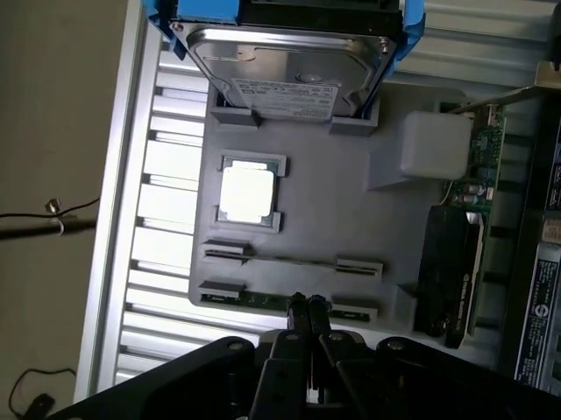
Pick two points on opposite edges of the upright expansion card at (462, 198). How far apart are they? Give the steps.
Actual span ≈ 15.0 cm
Opposite edges: (440, 336), (477, 110)
Span in the image = sqrt((477 - 440)^2 + (336 - 110)^2) = 229 px
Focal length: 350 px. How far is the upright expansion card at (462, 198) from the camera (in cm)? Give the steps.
Distance = focal length * actual span / span in the image = 350 * 15.0 / 229 = 22.9 cm
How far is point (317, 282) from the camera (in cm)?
29.1
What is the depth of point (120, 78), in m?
0.309
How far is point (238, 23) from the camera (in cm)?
14.4
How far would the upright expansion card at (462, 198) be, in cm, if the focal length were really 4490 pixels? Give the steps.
Distance = focal length * actual span / span in the image = 4490 * 15.0 / 229 = 294.1 cm
